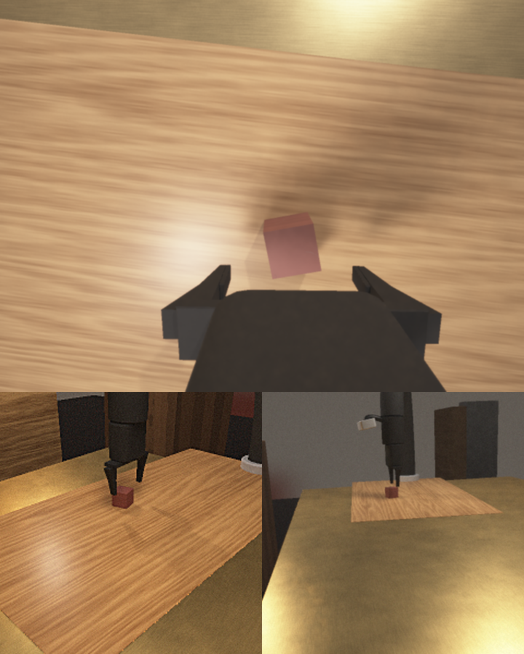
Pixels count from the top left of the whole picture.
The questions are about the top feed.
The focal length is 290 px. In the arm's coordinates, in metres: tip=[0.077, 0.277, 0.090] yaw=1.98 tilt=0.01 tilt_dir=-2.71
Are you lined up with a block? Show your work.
Block: pixel (291, 246)
Going straight down, the gripper lands at: (290, 268)
Error right in the image: about 0.001 m
Error up in the image: about 0.013 m
Image right, in the arm's axes = (cos(yaw), sin(yaw)) = (cos(1.98), sin(1.98)) = (-0.398, 0.917)
Image up, in the arm's axes = (-sin(yaw), cos(yaw)) = (-0.917, -0.398)
Move = error right * image right + error up * image up = 0.001 * (-0.398, 0.917) + 0.013 * (-0.917, -0.398) = (-0.012, -0.004) m
New position = tip + move = (0.077, 0.277) + (-0.012, -0.004) = (0.065, 0.273) m
Length of the move = sqrt((-0.012)^2 + (-0.004)^2) = 0.013 m
Lined up (within 0.02 m)? 0.013 < 0.02, so yes
